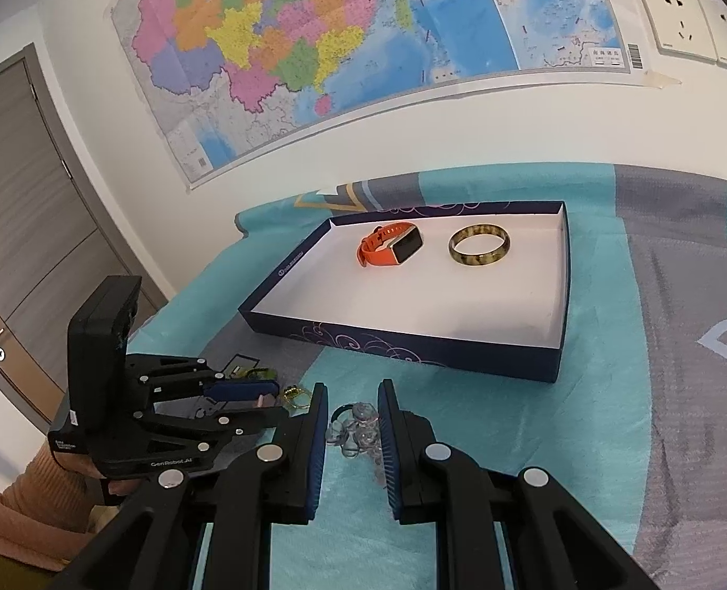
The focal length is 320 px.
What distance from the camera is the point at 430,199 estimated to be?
1.349 feet

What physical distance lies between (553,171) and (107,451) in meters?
0.470

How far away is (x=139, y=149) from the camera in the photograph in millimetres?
726

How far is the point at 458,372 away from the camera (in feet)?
0.665

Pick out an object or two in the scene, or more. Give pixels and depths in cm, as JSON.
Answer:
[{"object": "wall map", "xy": [348, 39], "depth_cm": 32.2}]

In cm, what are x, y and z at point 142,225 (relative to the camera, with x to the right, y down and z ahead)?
(-90.1, -30.1, 107.7)

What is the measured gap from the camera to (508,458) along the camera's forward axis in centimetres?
14.4

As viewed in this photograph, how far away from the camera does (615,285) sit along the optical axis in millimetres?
199

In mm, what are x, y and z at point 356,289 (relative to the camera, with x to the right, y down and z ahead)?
(-7, -6, 321)

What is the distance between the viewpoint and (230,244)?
802 millimetres

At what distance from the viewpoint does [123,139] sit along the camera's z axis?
2.408 ft

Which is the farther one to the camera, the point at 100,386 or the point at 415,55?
the point at 415,55

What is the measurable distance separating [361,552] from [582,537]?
130 mm

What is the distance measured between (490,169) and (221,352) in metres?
0.380

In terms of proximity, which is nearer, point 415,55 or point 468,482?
point 468,482

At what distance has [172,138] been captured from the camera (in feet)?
2.050

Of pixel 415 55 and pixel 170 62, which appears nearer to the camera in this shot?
pixel 415 55

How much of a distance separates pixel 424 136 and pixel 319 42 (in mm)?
201
